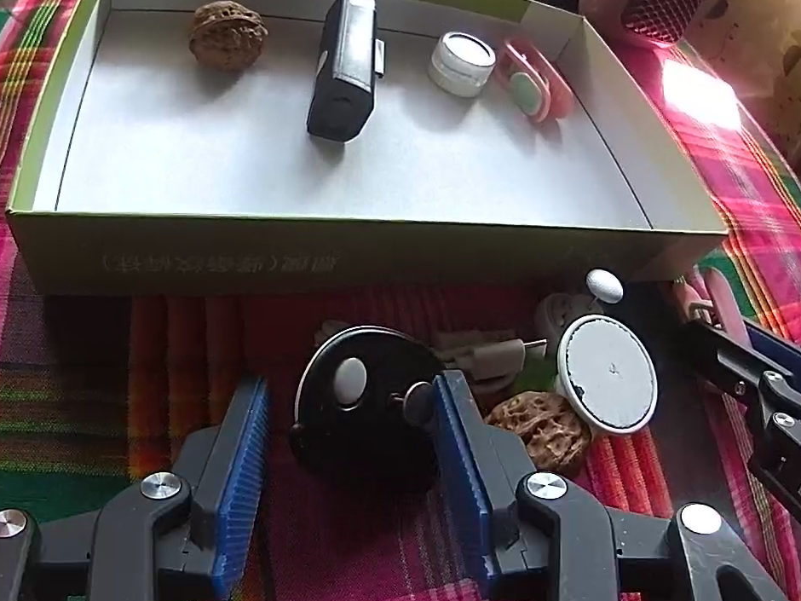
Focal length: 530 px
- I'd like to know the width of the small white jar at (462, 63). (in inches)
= 1.1
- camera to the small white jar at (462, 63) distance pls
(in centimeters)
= 21.0
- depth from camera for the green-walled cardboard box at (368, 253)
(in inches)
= 5.2
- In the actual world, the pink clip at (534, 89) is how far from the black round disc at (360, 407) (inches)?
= 6.8
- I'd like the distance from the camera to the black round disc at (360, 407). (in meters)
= 0.112
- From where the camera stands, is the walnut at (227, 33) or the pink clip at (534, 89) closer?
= walnut
